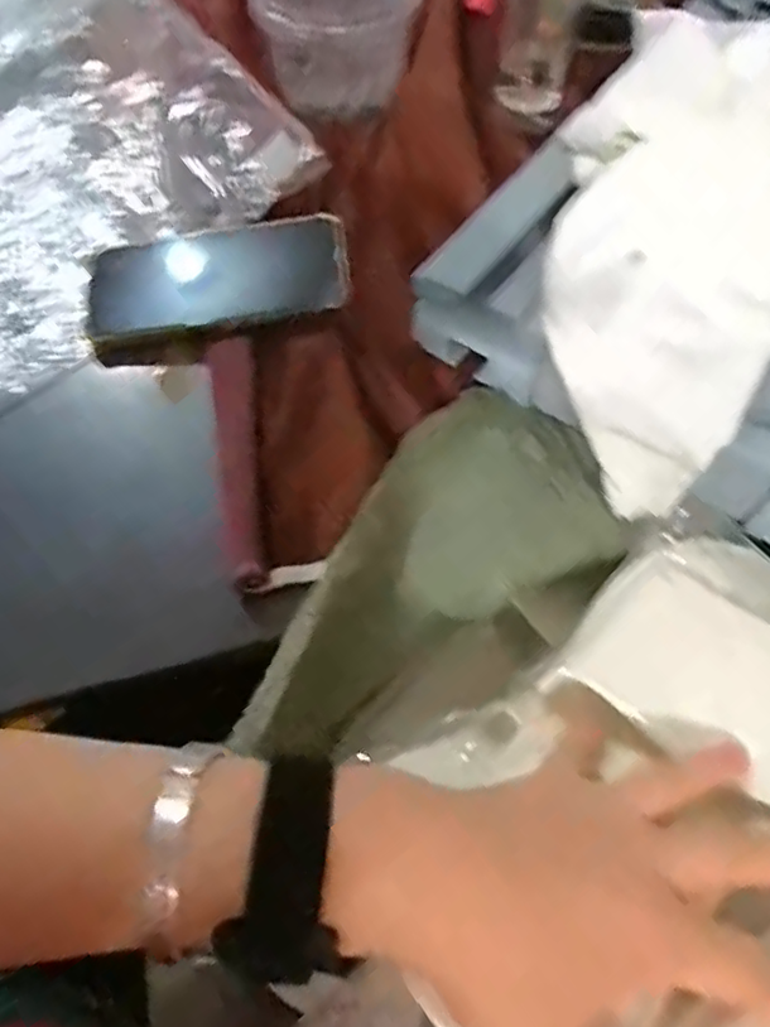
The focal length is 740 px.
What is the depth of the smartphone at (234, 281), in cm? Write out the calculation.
Edges: (87, 314), (349, 263)
Real size across the line of sight ~ 16.6 cm
Size in the image = sqrt((349 - 87)**2 + (314 - 263)**2) = 267 px
Depth = focal length * real size / size in the image = 740 * 16.6 / 267 = 46.0 cm
